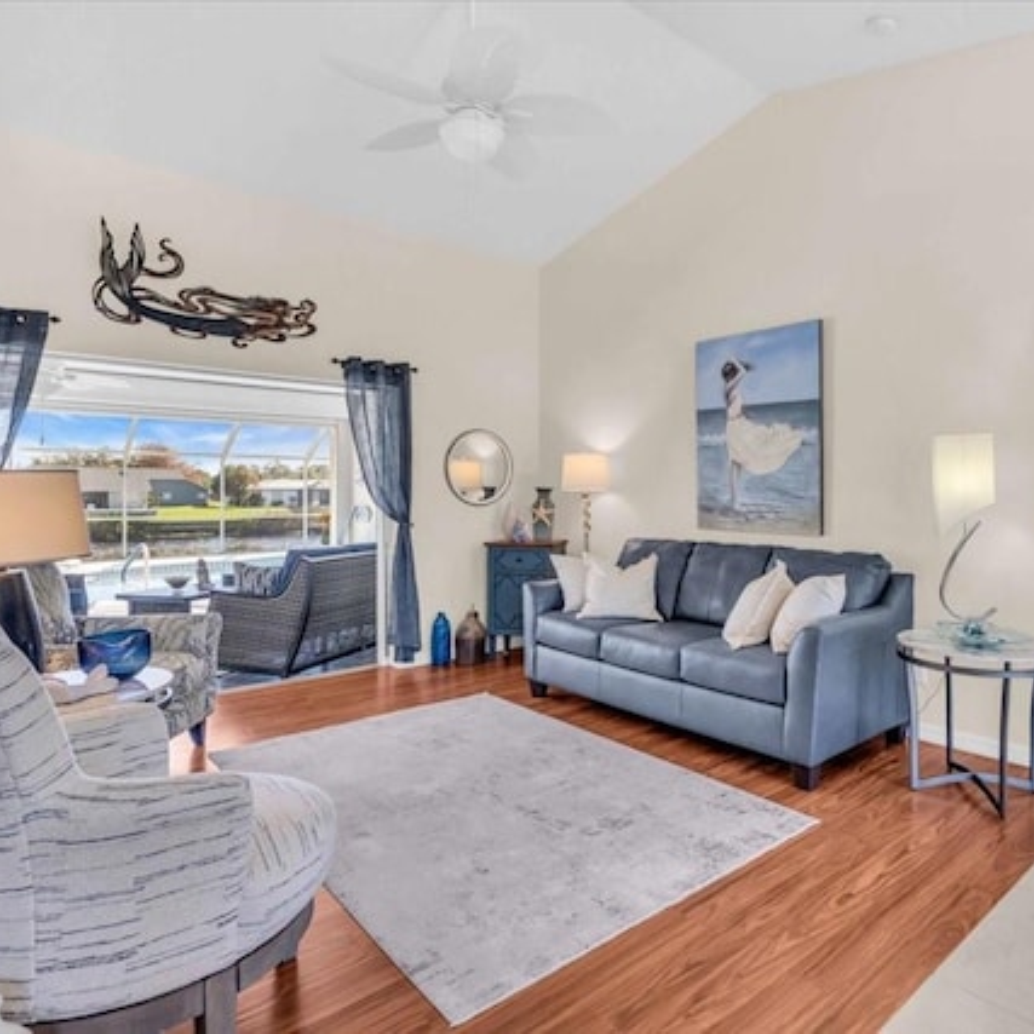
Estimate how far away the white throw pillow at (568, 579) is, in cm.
477.3
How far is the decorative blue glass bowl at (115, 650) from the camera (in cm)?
268.2
